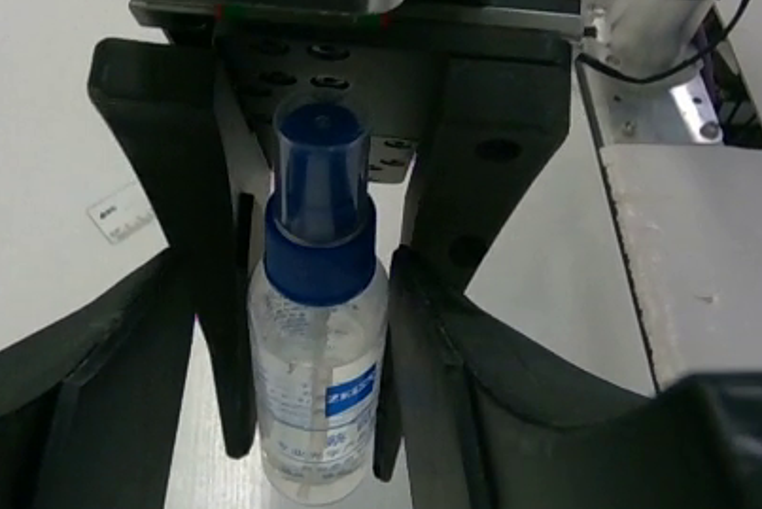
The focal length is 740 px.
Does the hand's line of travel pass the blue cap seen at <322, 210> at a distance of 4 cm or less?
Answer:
yes
